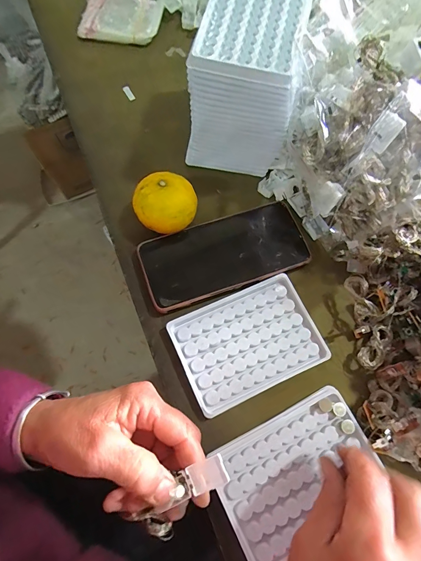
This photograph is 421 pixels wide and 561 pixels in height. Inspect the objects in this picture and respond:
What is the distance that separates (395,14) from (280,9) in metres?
0.18

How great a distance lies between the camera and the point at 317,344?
30.3 centimetres

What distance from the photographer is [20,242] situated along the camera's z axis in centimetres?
119.2

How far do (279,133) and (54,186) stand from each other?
1129 mm

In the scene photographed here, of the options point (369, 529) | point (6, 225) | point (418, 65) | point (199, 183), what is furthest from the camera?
point (6, 225)

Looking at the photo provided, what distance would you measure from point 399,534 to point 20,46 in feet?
6.75

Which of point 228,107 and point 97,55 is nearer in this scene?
point 228,107

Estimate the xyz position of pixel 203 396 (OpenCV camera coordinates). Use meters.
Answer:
(-0.006, 0.106, 0.287)

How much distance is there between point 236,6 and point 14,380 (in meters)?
0.37

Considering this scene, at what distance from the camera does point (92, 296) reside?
1147 mm

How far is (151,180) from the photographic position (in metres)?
0.33

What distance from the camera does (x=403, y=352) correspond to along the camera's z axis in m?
0.29

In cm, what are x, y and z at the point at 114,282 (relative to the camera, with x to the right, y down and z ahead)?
(-33.5, 1.0, 113.5)

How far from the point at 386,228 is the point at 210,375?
216 millimetres

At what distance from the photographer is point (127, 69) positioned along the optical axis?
43.8 cm

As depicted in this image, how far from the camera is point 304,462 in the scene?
257mm

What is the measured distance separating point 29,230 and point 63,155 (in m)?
0.31

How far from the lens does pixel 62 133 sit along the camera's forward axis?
3.273 ft

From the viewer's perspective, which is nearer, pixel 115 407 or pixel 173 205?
pixel 115 407

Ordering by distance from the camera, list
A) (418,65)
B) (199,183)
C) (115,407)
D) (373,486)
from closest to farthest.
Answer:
1. (373,486)
2. (115,407)
3. (418,65)
4. (199,183)

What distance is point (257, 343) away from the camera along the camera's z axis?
30.3 cm

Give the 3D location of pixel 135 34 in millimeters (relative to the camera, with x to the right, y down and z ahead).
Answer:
(-98, -320, 447)

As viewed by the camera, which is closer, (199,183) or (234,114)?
(234,114)
